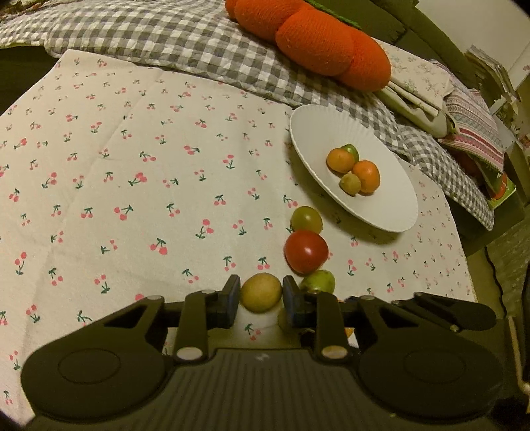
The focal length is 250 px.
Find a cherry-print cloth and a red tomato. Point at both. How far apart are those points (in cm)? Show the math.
Cherry-print cloth: pixel (142, 181), depth ≈ 19.9 cm
Red tomato: pixel (306, 252), depth ≈ 20.0 cm
Gap across the image ≈ 15.4 cm
Depth gap = 20.0 - 19.9 = 0.1 cm
Total distance = √(gap across the image² + depth gap²) = √(15.4² + 0.1²) = 15.4 cm
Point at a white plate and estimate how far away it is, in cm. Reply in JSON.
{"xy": [319, 129], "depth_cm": 32.0}
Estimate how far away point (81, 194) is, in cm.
16.7
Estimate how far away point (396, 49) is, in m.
0.542
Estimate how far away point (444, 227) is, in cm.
38.8
